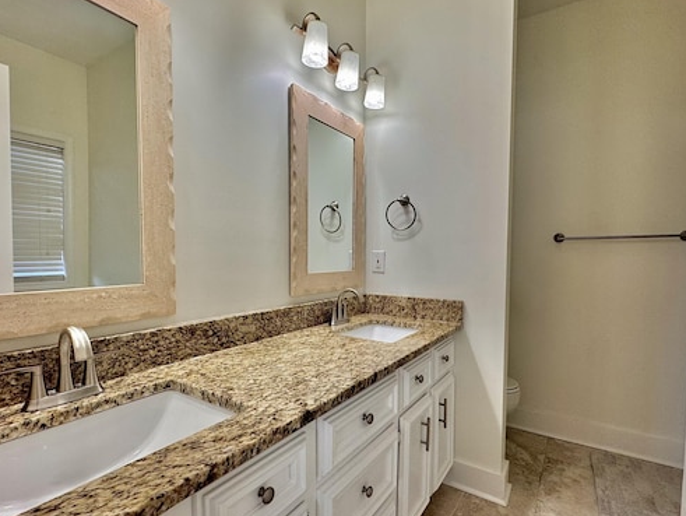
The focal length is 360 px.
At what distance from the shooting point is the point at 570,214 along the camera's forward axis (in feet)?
7.33

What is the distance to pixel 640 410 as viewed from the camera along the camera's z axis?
6.69 feet

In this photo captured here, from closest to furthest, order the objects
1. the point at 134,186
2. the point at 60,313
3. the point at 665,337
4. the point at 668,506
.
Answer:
1. the point at 60,313
2. the point at 134,186
3. the point at 668,506
4. the point at 665,337

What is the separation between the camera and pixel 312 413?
743 millimetres

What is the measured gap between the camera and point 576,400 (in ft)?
7.23

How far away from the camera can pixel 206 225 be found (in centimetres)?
116

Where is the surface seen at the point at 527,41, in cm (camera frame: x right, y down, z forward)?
(116, -136, 238)

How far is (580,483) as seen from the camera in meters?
1.79

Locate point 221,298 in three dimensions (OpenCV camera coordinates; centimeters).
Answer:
(-42, 14, 121)

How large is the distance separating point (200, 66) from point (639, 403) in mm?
2713

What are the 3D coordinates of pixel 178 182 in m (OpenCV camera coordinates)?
(-0.50, -0.22, 1.07)

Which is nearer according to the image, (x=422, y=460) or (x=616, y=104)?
(x=422, y=460)

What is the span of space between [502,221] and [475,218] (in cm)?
12

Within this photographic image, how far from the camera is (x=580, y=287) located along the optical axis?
2199mm

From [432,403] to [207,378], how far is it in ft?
3.09

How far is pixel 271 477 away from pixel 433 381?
96cm

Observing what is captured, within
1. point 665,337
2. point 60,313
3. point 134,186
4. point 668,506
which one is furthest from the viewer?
point 665,337

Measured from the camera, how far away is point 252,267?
133cm

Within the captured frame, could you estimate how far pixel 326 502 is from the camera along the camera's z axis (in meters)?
0.83

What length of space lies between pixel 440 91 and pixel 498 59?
270 millimetres

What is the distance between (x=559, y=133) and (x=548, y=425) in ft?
5.99

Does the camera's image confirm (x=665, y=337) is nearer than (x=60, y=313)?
No
